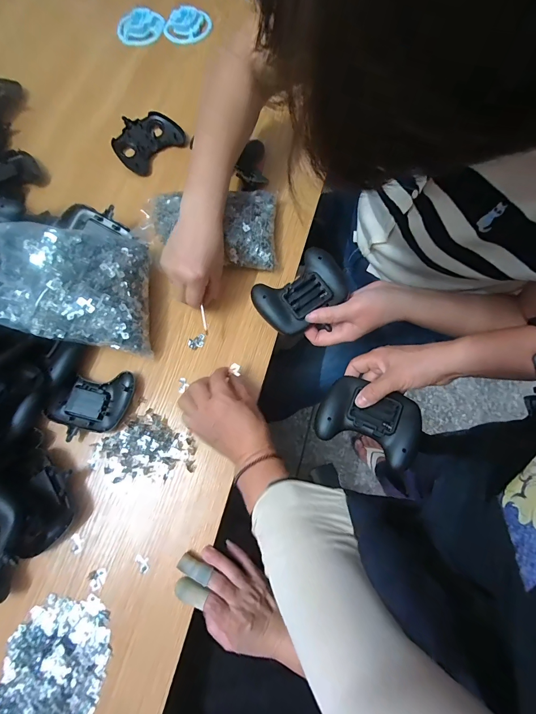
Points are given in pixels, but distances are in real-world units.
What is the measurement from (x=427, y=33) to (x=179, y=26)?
73.6 cm

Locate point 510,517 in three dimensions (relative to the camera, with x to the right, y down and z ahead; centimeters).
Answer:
(13.9, 9.2, 18.3)

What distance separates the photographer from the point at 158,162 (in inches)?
22.71

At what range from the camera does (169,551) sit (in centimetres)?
42.0

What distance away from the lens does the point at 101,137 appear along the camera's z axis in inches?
22.92

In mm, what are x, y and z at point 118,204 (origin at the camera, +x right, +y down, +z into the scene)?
(-263, -269, 564)

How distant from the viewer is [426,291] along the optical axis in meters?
0.44

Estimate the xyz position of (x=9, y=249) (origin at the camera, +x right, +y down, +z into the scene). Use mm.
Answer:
(-335, -139, 415)

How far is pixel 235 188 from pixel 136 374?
0.35 metres

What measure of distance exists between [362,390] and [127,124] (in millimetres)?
620

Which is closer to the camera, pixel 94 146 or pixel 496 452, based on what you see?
pixel 496 452

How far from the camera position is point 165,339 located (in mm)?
495

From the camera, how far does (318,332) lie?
0.44 meters

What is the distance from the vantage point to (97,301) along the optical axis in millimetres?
416

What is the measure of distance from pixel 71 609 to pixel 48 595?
37mm

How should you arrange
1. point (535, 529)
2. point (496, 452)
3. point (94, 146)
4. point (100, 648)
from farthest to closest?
point (94, 146)
point (100, 648)
point (496, 452)
point (535, 529)

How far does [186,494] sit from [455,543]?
1.034 feet

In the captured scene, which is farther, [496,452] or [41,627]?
[41,627]

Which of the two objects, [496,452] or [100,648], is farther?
[100,648]

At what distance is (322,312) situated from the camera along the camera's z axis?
0.41 meters

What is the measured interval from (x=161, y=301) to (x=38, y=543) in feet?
1.20

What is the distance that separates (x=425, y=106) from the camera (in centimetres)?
22.7

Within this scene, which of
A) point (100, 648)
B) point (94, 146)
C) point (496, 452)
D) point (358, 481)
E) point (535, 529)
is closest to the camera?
point (535, 529)
